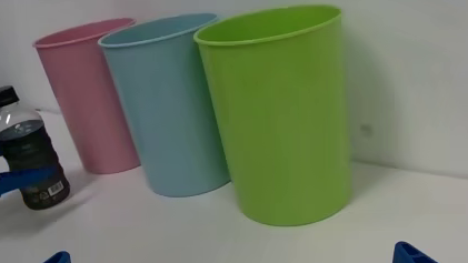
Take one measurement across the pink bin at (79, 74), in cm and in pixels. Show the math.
True size ≈ 26.3 cm
Edges: (82, 26), (119, 171)
Size in pixels = √((119 − 82)² + (171 − 26)²) = 150 px
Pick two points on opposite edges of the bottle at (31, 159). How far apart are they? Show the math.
True size ≈ 18.3 cm
Edges: (1, 88), (50, 205)
Size in pixels = √((50 − 1)² + (205 − 88)²) = 127 px
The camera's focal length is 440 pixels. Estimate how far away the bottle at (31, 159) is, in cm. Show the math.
Distance = focal length × true size ÷ size in pixels = 440 × 18.3 ÷ 127 = 63.4 cm
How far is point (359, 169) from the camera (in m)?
0.595
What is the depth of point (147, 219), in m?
0.574
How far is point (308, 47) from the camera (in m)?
0.415
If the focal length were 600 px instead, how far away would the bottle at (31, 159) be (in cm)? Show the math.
Distance = focal length × true size ÷ size in pixels = 600 × 18.3 ÷ 127 = 86.5 cm
